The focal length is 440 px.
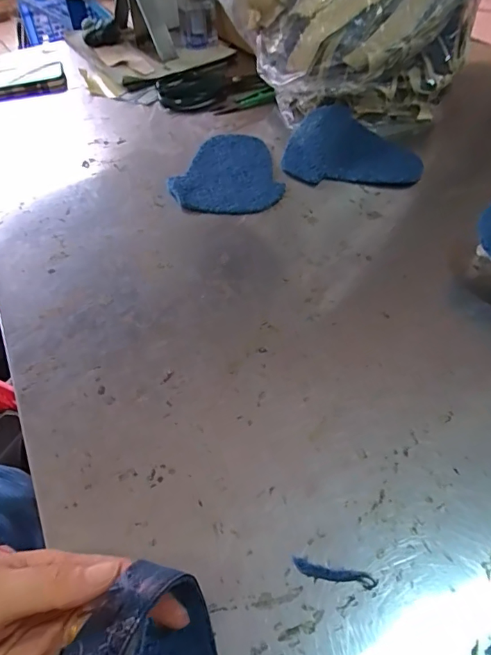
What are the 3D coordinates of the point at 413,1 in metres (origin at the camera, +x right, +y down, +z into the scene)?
(0.191, -0.374, 0.535)

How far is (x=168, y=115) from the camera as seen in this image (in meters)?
0.64

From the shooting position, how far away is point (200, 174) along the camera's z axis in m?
0.52

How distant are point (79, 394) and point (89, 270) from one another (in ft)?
0.47

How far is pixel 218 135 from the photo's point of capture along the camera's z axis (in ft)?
1.93

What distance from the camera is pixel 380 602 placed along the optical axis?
24.4 cm

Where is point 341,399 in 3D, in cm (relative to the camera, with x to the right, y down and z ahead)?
(6.9, 5.3, 32.5)

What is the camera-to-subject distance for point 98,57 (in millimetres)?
764

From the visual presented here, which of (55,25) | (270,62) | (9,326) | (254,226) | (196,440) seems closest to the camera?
(196,440)

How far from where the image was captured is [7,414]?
1.04 meters

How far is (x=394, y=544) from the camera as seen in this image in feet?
0.86

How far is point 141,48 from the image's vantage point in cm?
79.5

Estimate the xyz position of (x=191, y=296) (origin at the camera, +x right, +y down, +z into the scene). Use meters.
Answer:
(-0.049, -0.027, 0.393)

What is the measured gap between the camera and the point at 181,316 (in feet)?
1.25

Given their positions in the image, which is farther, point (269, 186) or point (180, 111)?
point (180, 111)

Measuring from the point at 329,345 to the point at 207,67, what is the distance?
59.6 cm

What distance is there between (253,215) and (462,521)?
33.3cm

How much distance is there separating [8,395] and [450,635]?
107.3cm

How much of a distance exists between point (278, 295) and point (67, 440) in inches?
8.23

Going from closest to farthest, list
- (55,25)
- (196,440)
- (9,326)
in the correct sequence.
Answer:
(196,440) < (9,326) < (55,25)

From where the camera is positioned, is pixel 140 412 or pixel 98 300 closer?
pixel 140 412

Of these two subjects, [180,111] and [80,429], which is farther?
[180,111]

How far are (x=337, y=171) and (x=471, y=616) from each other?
1.419 feet
